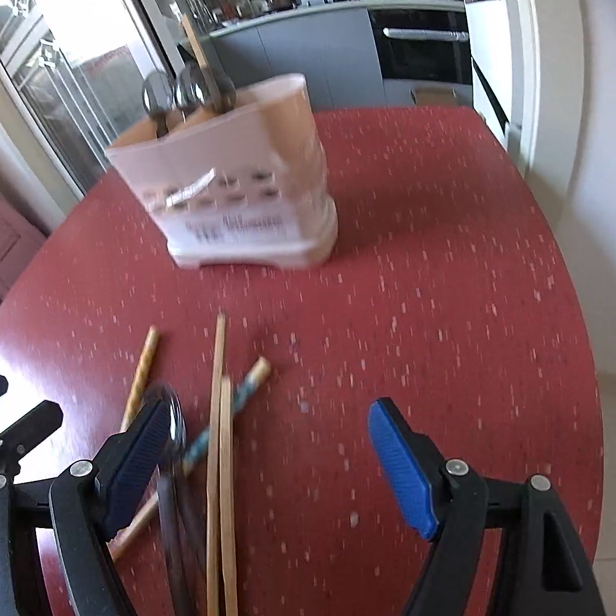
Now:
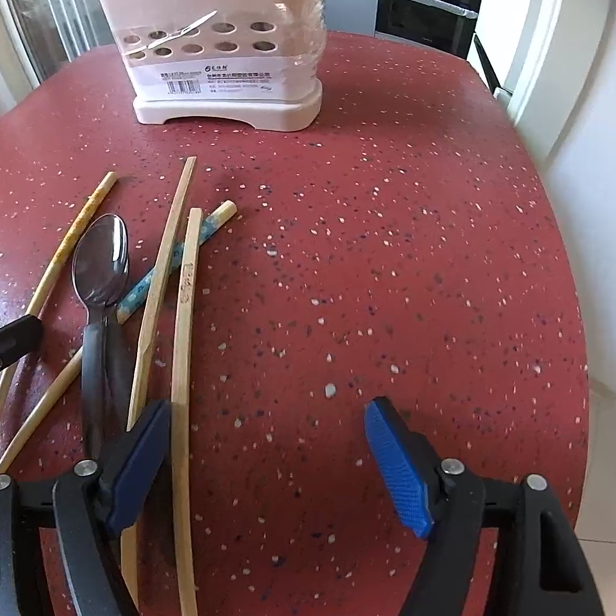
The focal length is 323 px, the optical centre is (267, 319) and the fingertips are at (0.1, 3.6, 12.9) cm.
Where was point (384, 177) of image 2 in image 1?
[402, 305]
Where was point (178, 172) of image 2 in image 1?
[215, 332]
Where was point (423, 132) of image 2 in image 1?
[437, 231]
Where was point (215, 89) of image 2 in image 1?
[236, 235]
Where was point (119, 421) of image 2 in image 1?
[194, 546]
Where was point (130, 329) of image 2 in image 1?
[196, 478]
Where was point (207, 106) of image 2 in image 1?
[233, 252]
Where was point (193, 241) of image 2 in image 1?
[226, 417]
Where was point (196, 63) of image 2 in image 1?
[213, 214]
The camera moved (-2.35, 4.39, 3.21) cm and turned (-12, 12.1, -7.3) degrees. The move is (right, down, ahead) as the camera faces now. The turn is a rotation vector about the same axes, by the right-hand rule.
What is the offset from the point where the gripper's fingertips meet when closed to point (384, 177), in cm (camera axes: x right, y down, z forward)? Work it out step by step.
Same point in image 1: (402, 305)
Lens distortion: too large to triangulate
Depth ≈ 17.5 cm
Right of the camera ≈ 7.2 cm
Down from the camera ≈ -8.8 cm
From the fingertips = (right, down, depth) − fingertips = (7.2, -8.8, 17.5) − (0.1, 3.6, 12.9) = (7.1, -12.4, 4.6) cm
Between the fingers? no
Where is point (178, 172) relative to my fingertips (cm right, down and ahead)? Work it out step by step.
Same point in image 1: (215, 332)
Lens distortion: too large to triangulate
Depth ≈ 18.5 cm
Right of the camera ≈ -5.7 cm
Down from the camera ≈ -9.3 cm
From the fingertips = (right, down, depth) − fingertips = (-5.7, -9.3, 18.5) − (0.1, 3.6, 12.9) = (-5.8, -12.9, 5.6) cm
Between the fingers? no
